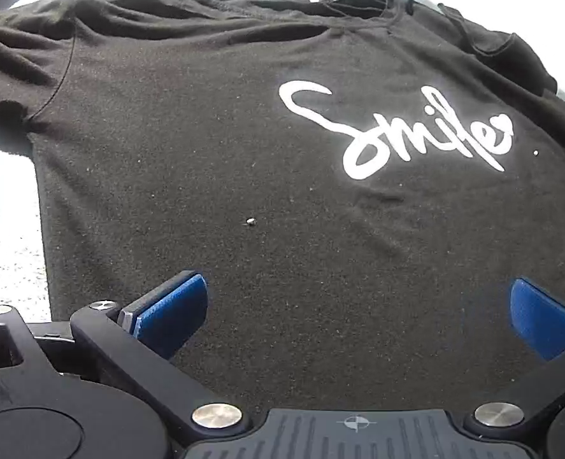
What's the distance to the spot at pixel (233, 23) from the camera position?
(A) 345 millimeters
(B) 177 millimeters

A

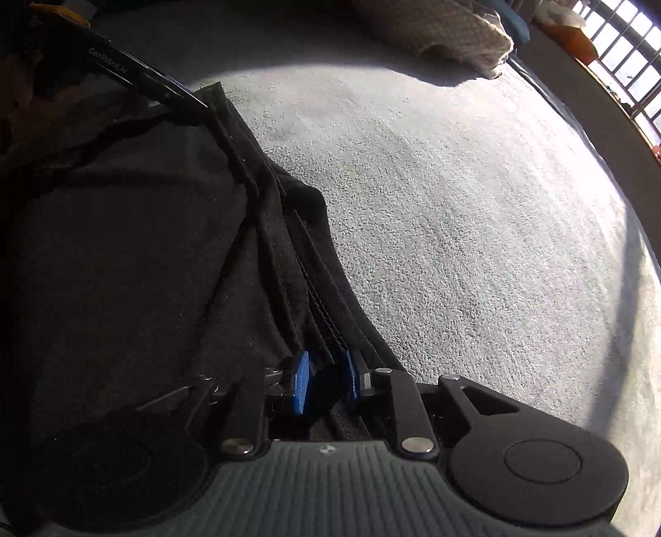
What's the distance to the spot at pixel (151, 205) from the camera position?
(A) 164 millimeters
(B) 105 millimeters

A

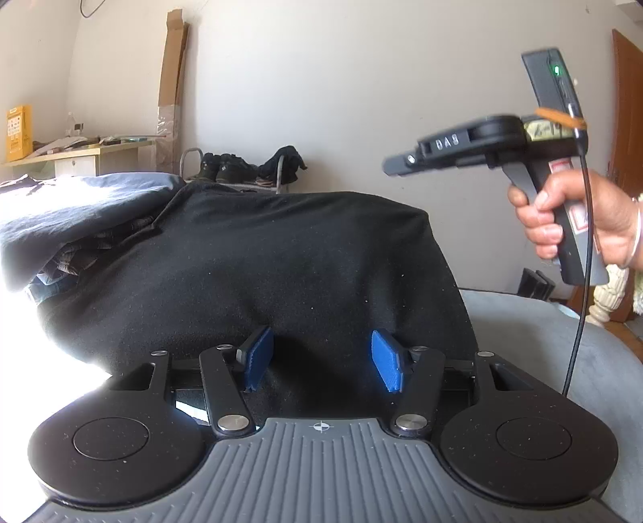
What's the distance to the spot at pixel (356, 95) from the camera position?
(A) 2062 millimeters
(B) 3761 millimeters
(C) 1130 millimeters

C

